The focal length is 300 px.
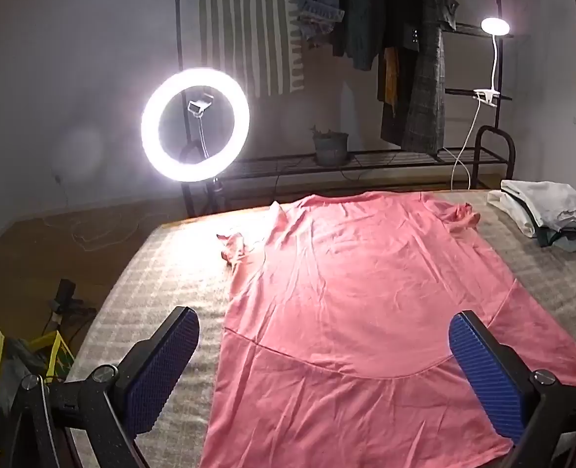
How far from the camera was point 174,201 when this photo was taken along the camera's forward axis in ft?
5.164

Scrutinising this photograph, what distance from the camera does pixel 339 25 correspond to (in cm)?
79.6

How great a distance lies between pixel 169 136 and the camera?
1.865 ft

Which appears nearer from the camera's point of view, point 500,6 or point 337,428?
point 337,428

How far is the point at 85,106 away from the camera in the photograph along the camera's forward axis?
136.2 cm

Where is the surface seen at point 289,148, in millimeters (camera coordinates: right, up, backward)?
(2, 447, -1548)

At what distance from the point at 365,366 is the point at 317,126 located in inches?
54.56

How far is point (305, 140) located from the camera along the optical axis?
60.31 inches

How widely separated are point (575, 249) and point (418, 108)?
0.701 m

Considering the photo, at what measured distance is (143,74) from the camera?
50.91 inches

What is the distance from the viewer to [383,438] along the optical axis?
0.226 m

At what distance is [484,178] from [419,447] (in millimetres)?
1628

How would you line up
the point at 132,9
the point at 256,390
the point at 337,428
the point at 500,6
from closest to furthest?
1. the point at 337,428
2. the point at 256,390
3. the point at 500,6
4. the point at 132,9

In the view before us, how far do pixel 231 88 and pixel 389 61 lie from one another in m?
0.691

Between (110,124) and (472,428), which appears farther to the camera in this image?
(110,124)

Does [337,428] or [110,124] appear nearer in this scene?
[337,428]

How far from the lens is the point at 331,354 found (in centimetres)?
32.6

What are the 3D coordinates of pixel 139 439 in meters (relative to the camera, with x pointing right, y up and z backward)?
(-0.172, -0.227, -0.251)

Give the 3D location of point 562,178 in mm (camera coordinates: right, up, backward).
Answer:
(1338, 269, -1021)

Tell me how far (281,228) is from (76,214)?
5.690 feet

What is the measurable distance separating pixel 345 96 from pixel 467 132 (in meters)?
0.758

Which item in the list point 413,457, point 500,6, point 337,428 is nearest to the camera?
point 413,457

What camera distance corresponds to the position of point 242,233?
0.599 m
